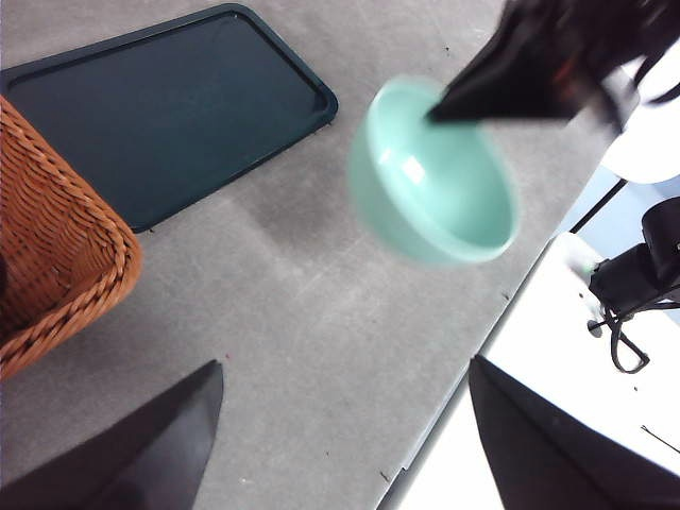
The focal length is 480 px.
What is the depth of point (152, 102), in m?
0.410
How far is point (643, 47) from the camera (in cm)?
26.4
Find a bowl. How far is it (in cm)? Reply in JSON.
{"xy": [430, 188], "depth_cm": 35.8}
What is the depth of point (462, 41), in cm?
66.9
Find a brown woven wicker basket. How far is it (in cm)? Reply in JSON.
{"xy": [71, 255], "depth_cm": 30.2}
